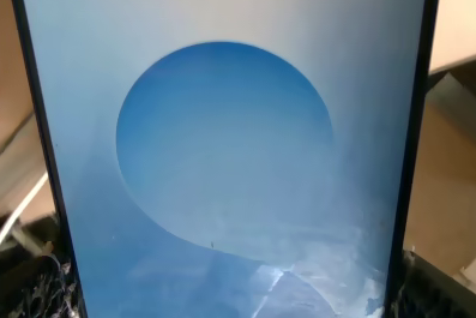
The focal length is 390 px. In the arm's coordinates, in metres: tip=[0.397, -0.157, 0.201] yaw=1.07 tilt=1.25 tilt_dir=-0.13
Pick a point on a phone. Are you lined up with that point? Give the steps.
Phone: at (234, 156)
Spot straight below the gripper: (232, 269)
Offset right in the image: about 0.021 m
Offset up in the image: about 0.014 m
Image right, in the arm's axes = (cos(yaw), sin(yaw)) = (cos(1.07), sin(1.07)) = (0.480, 0.877)
Image up, in the arm's axes = (-sin(yaw), cos(yaw)) = (-0.877, 0.480)
Move = offset right * image right + offset up * image up = 0.021 * (0.480, 0.877) + 0.014 * (-0.877, 0.480) = (-0.002, 0.025) m
Goal = tip + move = (0.397, -0.157) + (-0.002, 0.025) = (0.395, -0.132) m
Distance to move = sqrt((-0.002)^2 + 0.025^2) = 0.025 m
Lined up (within 0.02 m)? 0.025 >= 0.02, so no
